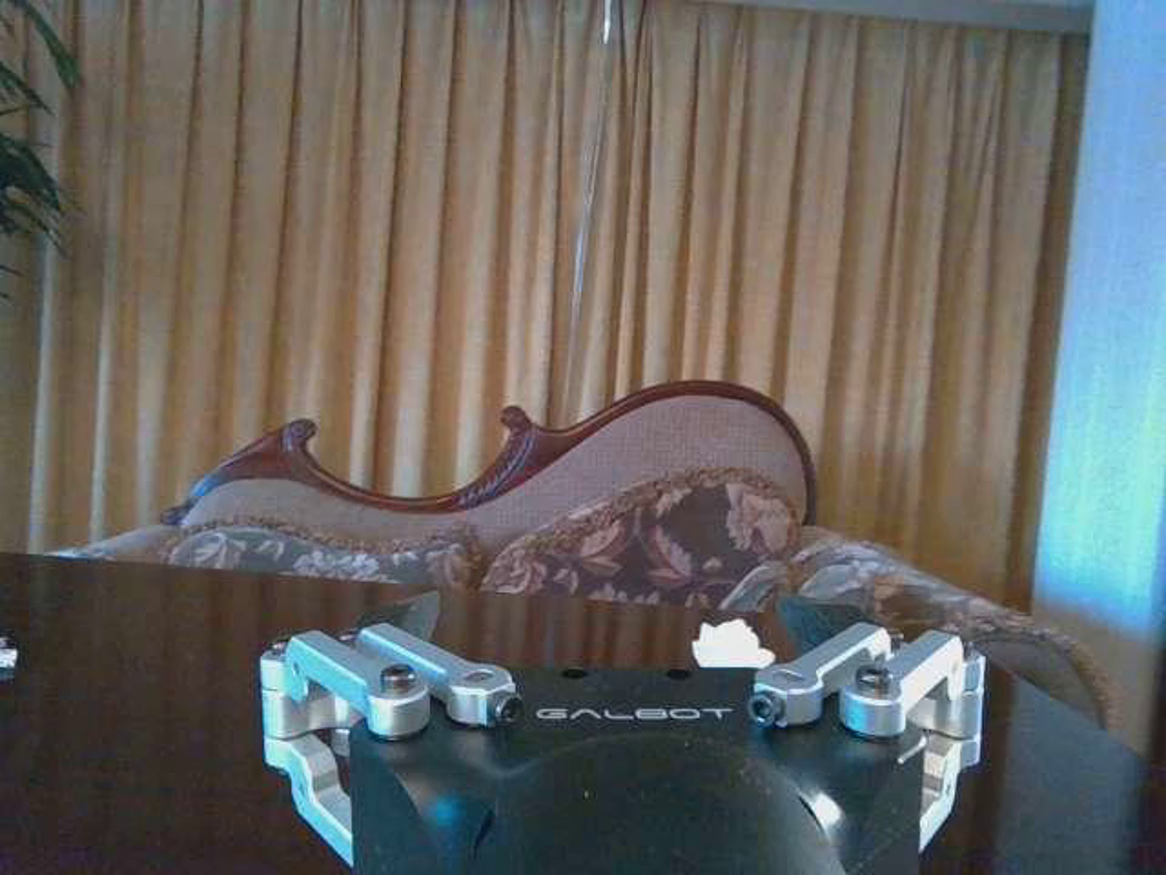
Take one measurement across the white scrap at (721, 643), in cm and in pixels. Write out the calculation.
True span ≈ 4.7 cm
Endpoints: (693, 643), (760, 643)
Span in the image = 760 - 693 = 67 px
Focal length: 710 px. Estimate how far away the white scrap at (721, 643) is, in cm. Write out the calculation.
Depth = focal length * true span / span in the image = 710 * 4.7 / 67 = 49.8 cm
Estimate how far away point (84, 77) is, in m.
2.310
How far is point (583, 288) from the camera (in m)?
2.356
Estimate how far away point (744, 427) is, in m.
1.839
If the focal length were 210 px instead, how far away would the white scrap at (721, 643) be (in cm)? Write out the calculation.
Depth = focal length * true span / span in the image = 210 * 4.7 / 67 = 14.7 cm
